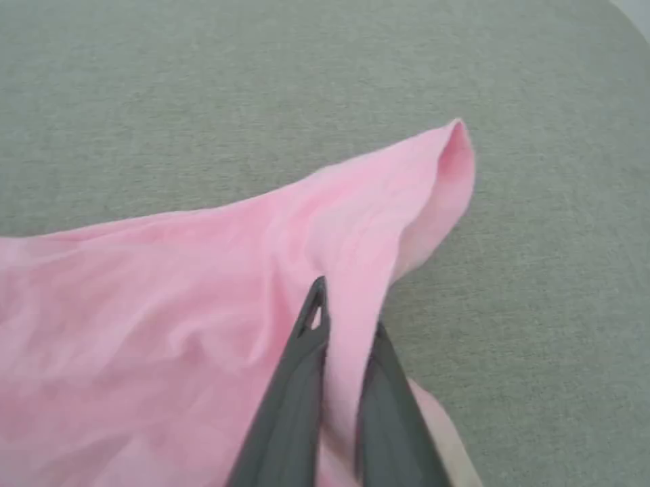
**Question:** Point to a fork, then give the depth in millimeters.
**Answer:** Not in the image.

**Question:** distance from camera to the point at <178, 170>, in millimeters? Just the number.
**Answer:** 189

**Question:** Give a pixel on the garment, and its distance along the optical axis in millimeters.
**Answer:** <144, 304>, 144 mm

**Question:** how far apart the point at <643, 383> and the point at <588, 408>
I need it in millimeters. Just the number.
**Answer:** 37

